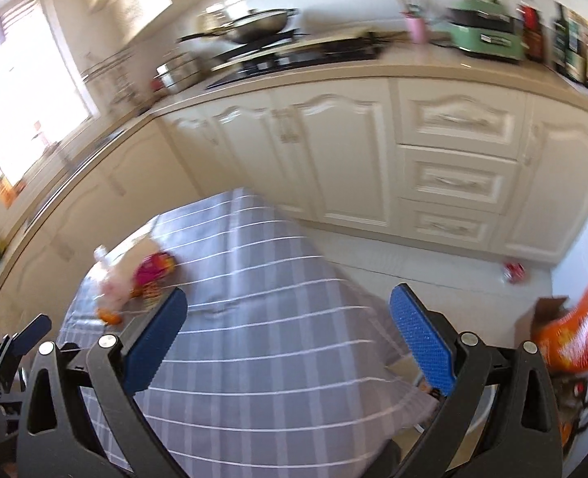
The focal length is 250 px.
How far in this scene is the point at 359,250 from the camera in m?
1.149

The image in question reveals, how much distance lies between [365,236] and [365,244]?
0.039 metres

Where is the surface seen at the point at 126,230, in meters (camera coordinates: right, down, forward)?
(-0.911, -0.026, 1.159)

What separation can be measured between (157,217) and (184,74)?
132.3 cm

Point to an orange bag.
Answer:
(577, 332)

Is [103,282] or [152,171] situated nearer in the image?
[103,282]

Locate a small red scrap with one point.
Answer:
(514, 272)

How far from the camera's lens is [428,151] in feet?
2.170

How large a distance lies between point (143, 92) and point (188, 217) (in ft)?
5.754

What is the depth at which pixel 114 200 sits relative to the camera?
106.1 centimetres

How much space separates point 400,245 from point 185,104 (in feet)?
3.928

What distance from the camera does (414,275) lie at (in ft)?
3.214

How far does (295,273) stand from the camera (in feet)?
0.950

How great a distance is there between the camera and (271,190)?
3.970ft

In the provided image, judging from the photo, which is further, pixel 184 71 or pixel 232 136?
pixel 184 71

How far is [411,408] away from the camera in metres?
0.211

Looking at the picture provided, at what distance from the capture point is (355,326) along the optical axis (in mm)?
232

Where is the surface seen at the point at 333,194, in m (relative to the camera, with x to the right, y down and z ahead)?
(0.162, -0.184, 1.028)

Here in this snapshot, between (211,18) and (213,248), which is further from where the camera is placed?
(211,18)
